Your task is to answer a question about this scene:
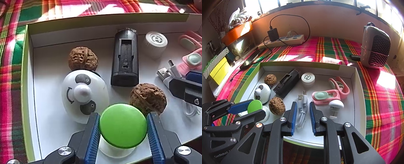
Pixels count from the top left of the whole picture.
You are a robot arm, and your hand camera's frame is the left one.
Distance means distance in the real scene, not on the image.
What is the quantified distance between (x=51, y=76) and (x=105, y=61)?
0.192ft

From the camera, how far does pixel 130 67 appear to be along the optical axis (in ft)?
0.519

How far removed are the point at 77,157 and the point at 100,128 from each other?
38 millimetres

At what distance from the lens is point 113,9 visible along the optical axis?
24.8 cm

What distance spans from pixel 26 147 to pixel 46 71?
0.093m

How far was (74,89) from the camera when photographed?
0.452ft

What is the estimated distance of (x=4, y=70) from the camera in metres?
0.172

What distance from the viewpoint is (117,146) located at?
0.354 ft

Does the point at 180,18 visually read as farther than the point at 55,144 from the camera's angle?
Yes

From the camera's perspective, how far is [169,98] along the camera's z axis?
0.545 feet

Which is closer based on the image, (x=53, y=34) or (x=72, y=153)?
(x=72, y=153)

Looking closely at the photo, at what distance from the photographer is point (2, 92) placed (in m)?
0.157

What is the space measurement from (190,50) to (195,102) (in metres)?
0.106

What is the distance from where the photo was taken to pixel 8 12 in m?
0.236

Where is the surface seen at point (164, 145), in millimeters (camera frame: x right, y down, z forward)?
(31, 32, 80)

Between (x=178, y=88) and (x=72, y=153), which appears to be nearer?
(x=72, y=153)

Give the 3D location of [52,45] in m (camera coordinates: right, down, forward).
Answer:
(-0.056, -0.041, 0.193)
